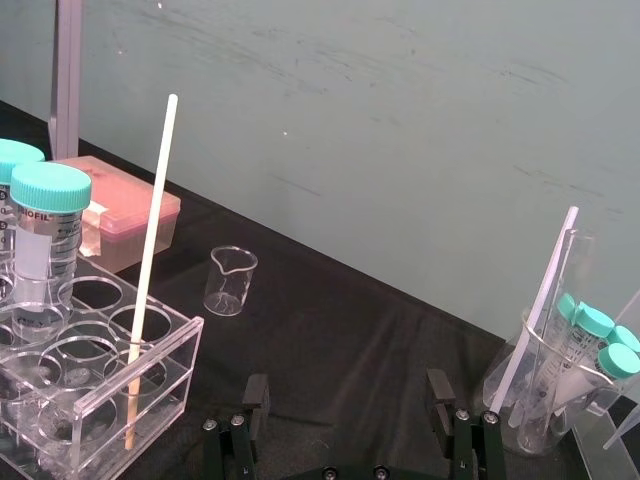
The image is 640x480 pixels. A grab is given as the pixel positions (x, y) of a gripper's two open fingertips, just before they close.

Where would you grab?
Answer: [[192, 278], [261, 293]]

